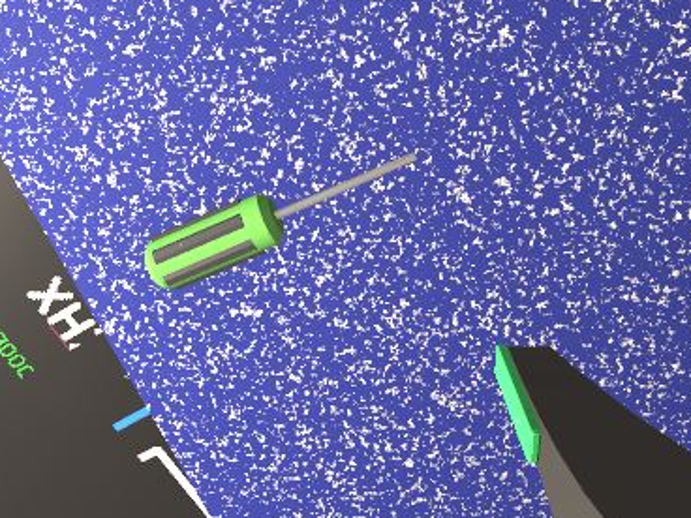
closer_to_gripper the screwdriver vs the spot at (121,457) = screwdriver
